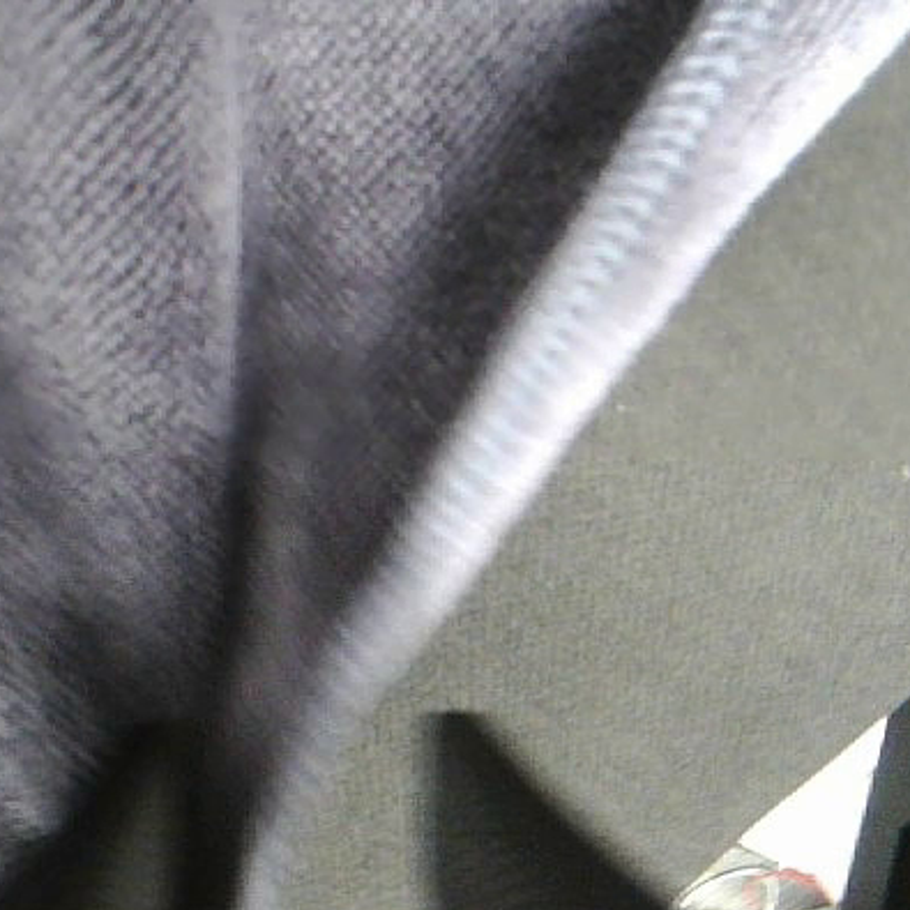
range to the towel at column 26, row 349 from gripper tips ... 5 centimeters
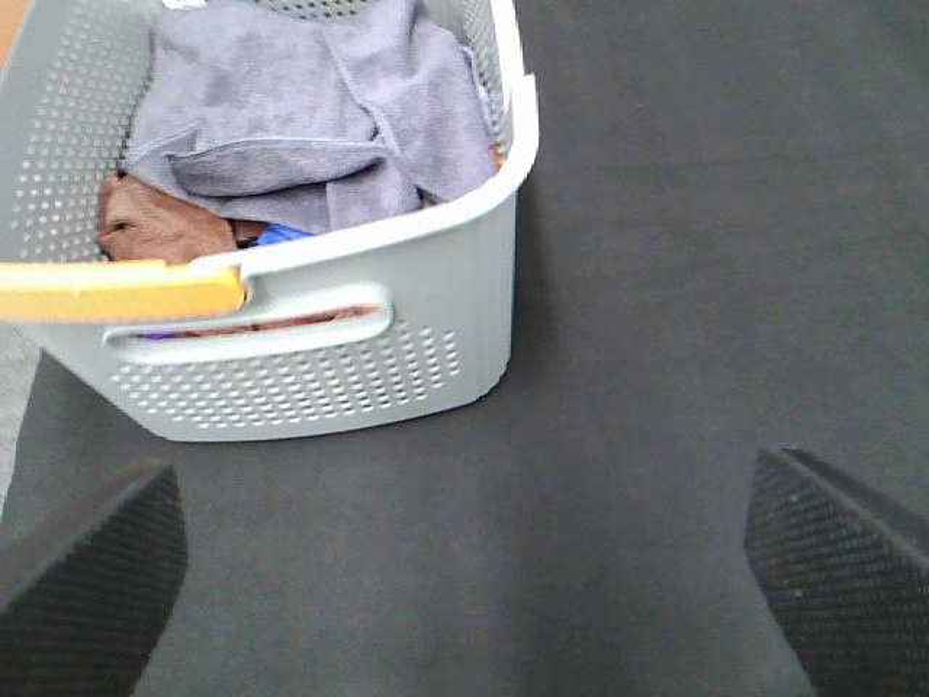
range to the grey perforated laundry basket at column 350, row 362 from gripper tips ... 23 centimeters
